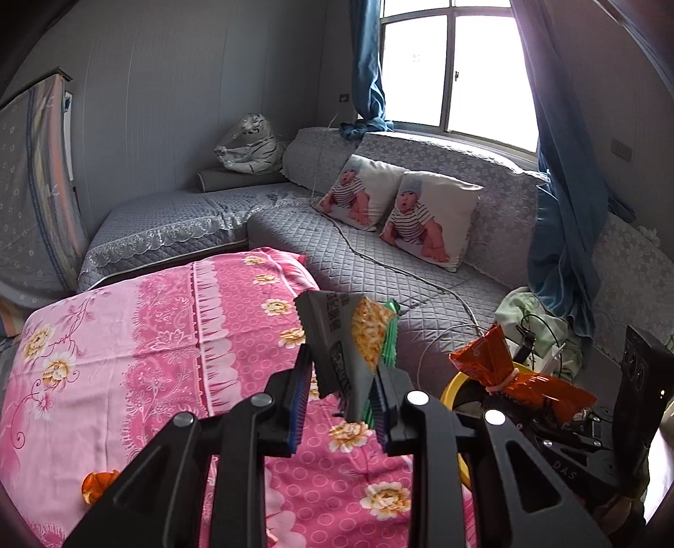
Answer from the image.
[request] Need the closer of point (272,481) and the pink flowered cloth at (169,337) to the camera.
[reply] The closer one is point (272,481).
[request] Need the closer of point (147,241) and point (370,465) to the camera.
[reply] The closer one is point (370,465).
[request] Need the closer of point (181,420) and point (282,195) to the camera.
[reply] The closer one is point (181,420).
